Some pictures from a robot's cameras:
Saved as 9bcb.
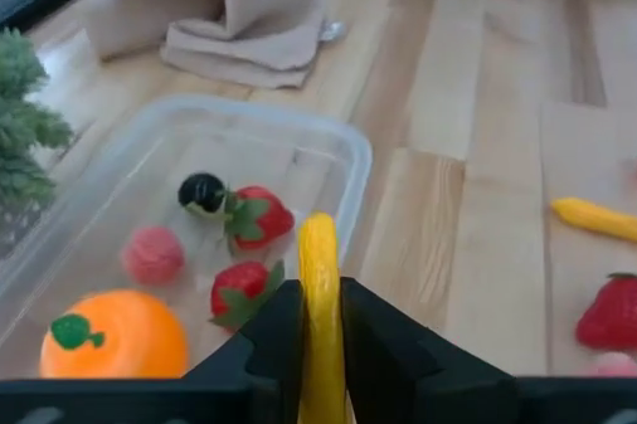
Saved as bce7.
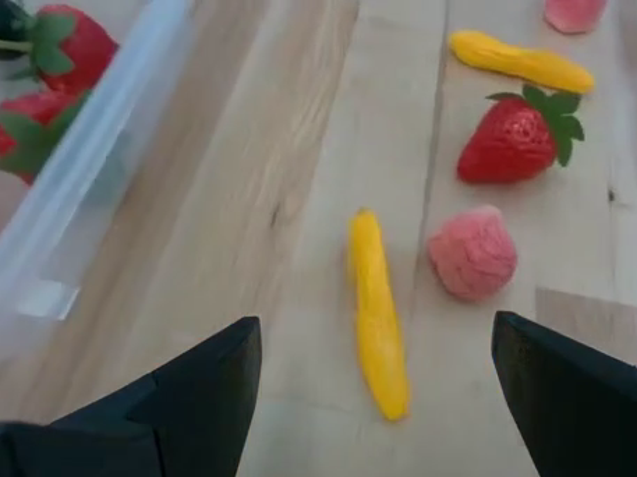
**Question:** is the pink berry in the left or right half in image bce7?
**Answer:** Right.

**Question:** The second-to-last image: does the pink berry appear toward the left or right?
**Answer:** Left.

